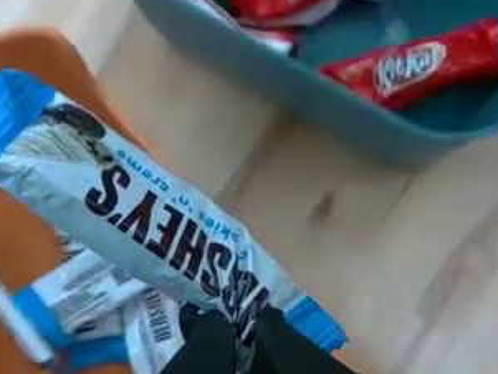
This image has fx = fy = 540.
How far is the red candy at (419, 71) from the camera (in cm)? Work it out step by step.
Real span: about 2.5 cm
Endpoints: (411, 43), (427, 95)
Apparent span = sqrt((427 - 411)^2 + (95 - 43)^2) = 54 px
Depth = focal length * real span / apparent span = 540 * 2.5 / 54 = 25.0 cm
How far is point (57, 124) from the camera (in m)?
0.102
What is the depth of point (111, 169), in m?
0.105
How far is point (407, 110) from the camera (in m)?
0.257
